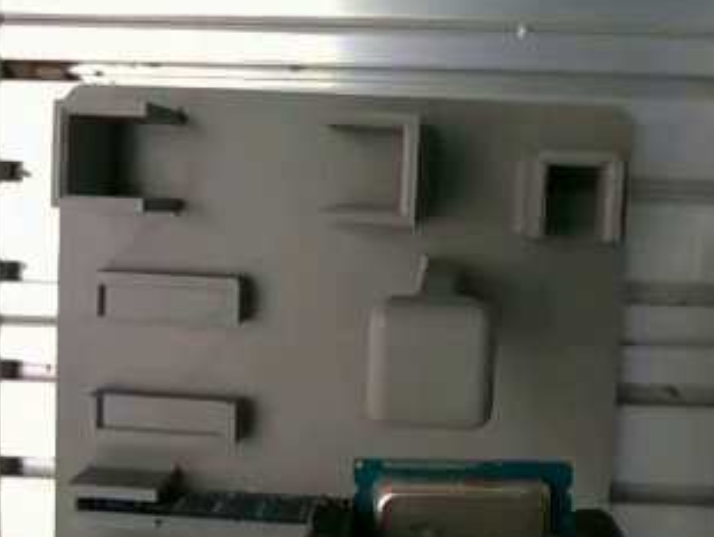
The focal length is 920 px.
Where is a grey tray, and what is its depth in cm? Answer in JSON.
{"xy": [337, 280], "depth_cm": 34.9}
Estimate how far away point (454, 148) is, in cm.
34.6
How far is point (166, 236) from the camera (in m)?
0.35
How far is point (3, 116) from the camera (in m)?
0.36
